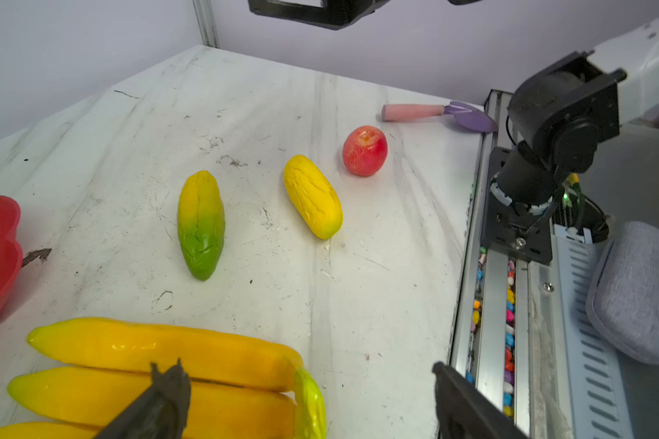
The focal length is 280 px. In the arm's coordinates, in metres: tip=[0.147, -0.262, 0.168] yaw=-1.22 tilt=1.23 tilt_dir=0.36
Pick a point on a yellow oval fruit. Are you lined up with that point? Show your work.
Yellow oval fruit: pixel (310, 190)
Going straight down, the gripper lands at: (312, 408)
Offset right in the image ~ -0.001 m
Offset up in the image ~ 0.218 m
Image right, in the arm's axes = (cos(yaw), sin(yaw)) = (cos(-1.22), sin(-1.22)) = (0.344, -0.939)
Image up, in the arm's axes = (-sin(yaw), cos(yaw)) = (0.939, 0.344)
Move = offset right * image right + offset up * image up = -0.001 * (0.344, -0.939) + 0.218 * (0.939, 0.344) = (0.204, 0.076) m
Goal = tip + move = (0.147, -0.262) + (0.204, 0.076) = (0.351, -0.186) m
Length of the move = sqrt(0.204**2 + 0.076**2) = 0.218 m
Lined up (within 0.02 m)? 0.218 >= 0.02, so no
